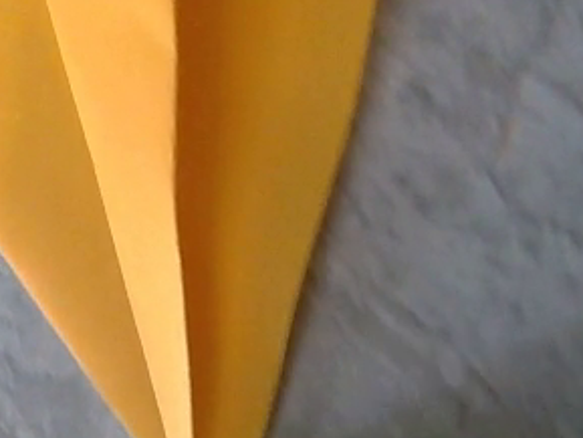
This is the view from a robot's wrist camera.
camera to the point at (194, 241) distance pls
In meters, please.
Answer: 0.087 m
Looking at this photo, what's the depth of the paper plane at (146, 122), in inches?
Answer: 3.5 in
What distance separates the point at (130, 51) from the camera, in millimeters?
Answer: 90 mm
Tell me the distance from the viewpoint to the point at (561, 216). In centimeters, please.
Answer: 7.7 cm
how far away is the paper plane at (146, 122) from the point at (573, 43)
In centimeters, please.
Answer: 4.4 cm
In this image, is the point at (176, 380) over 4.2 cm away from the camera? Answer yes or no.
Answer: Yes
